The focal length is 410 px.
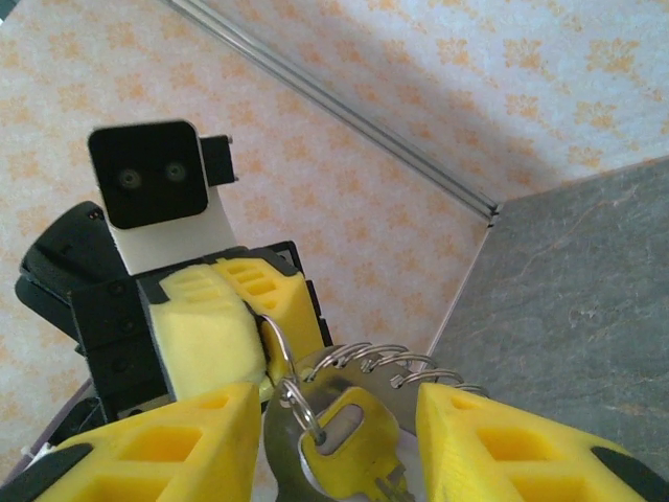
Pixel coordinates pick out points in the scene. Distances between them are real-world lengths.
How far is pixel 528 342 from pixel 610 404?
0.482 ft

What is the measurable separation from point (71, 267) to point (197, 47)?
2.166ft

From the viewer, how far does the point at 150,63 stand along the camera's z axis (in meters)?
0.731

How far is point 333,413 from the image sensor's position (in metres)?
0.097

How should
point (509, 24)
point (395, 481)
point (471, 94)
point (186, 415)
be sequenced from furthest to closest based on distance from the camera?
1. point (471, 94)
2. point (509, 24)
3. point (395, 481)
4. point (186, 415)

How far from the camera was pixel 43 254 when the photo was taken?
222mm

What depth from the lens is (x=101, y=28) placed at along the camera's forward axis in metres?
0.713

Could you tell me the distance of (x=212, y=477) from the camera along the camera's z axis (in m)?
0.061

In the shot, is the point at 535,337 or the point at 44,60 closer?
the point at 535,337

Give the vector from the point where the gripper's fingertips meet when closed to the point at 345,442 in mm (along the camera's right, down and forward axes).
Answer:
(1, 10, 2)

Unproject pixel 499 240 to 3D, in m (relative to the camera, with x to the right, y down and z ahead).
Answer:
(0.294, -0.014, 0.748)

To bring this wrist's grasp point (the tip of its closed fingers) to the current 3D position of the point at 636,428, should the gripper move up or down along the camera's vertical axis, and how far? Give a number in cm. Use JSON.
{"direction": "down", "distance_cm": 12.9}

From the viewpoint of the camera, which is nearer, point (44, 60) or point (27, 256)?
point (27, 256)

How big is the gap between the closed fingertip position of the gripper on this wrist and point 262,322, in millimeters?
31

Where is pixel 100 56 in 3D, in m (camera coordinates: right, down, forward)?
(-0.418, -0.335, 0.712)

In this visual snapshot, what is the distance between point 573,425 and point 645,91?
0.371m

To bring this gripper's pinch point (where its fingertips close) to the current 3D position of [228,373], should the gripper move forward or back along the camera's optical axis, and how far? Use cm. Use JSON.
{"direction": "forward", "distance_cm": 1.9}

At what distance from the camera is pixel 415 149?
32.38 inches

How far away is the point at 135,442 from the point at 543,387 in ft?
1.699

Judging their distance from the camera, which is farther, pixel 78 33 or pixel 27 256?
pixel 78 33

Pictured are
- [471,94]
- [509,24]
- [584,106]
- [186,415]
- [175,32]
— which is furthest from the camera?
[175,32]

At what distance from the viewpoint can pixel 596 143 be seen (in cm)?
55.6

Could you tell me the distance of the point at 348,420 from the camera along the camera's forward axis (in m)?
0.097

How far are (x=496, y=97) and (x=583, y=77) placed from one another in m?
0.124

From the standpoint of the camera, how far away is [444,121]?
696 millimetres

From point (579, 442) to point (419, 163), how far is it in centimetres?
80.4

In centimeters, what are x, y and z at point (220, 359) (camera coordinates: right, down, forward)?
(-3.3, 3.1, 11.3)
